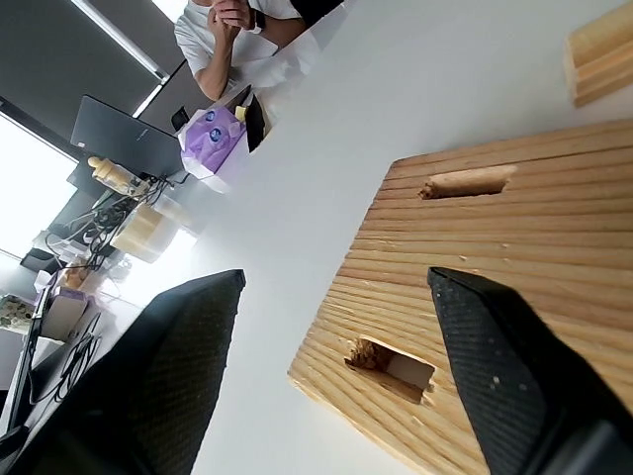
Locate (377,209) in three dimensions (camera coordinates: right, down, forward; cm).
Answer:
(3.1, -2.9, 18.3)

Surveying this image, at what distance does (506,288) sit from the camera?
0.072 meters

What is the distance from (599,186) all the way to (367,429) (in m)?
0.127

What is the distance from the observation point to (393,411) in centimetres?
11.5

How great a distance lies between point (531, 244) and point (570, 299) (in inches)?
0.96

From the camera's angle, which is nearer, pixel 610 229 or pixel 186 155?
pixel 610 229

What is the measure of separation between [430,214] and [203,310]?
0.395 feet

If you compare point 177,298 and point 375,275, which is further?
point 375,275

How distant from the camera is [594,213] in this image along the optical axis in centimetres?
10.7

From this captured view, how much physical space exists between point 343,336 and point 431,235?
6.6cm

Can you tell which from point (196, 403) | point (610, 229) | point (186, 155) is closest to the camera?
point (196, 403)

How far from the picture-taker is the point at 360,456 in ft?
0.421

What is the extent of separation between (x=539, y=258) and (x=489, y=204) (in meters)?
0.034

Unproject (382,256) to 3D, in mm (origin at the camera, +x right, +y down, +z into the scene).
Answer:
(30, 0, 159)

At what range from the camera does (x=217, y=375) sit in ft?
0.269

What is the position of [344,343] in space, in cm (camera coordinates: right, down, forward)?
(0.9, 4.3, 14.7)

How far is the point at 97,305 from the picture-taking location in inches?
24.77

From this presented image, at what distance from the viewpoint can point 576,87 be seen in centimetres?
15.6

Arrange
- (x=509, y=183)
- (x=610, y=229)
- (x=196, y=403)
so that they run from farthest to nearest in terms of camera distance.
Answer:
(x=509, y=183) → (x=610, y=229) → (x=196, y=403)

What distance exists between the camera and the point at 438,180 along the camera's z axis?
16.6 centimetres

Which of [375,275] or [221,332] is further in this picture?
[375,275]

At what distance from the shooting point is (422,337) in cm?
12.3
